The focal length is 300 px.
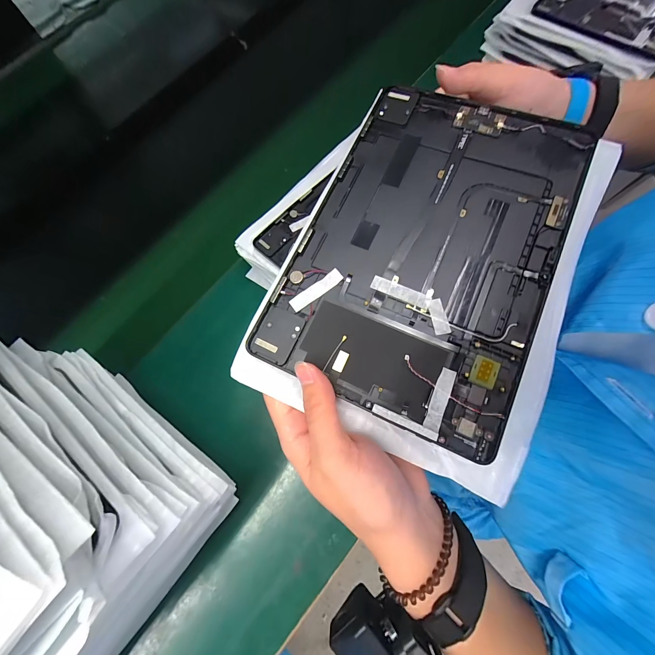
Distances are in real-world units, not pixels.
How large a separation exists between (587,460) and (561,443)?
0.054 ft

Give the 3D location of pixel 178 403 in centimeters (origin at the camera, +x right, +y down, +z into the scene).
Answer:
(-18.7, 9.6, 37.1)

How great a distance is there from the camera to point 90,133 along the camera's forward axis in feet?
2.592

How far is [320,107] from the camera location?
75.2cm

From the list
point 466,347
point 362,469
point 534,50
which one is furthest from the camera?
point 534,50

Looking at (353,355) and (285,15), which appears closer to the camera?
(353,355)

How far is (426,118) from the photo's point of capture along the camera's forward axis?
0.802 ft

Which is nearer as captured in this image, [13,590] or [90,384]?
[13,590]

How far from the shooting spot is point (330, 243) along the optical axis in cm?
22.1

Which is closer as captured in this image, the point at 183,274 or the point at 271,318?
the point at 271,318

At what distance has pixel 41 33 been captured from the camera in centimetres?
59.9

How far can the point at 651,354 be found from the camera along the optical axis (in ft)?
0.614

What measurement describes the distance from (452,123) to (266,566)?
1.491ft

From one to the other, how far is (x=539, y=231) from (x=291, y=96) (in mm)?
746

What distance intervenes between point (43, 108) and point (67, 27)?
7.15 inches

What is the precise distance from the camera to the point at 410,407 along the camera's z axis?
18.3 cm

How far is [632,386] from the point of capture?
0.544 feet

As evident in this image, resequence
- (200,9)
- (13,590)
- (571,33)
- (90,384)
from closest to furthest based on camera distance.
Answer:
(13,590) < (90,384) < (571,33) < (200,9)

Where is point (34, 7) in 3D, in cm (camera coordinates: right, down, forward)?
(-59.6, -65.2, 60.3)

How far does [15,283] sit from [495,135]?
94.8cm

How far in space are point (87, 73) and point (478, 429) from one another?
1.021 metres

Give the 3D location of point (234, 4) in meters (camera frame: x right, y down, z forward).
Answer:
(-0.270, -0.933, 0.855)

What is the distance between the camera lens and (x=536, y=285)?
0.646ft
